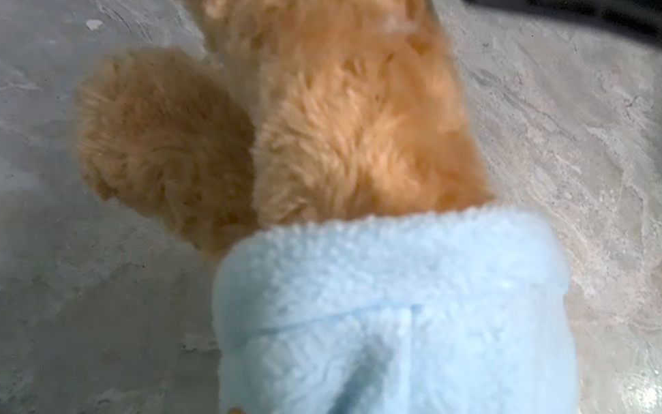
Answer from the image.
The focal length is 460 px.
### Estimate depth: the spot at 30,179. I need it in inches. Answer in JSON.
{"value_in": 10.0}

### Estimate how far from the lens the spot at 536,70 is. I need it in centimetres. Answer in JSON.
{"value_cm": 39.3}

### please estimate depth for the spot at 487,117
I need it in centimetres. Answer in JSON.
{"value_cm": 34.9}

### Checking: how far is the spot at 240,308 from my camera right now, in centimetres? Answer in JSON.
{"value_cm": 7.3}

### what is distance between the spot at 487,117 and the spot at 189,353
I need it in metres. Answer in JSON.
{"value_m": 0.259}

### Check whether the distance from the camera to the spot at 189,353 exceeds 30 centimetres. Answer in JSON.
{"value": false}

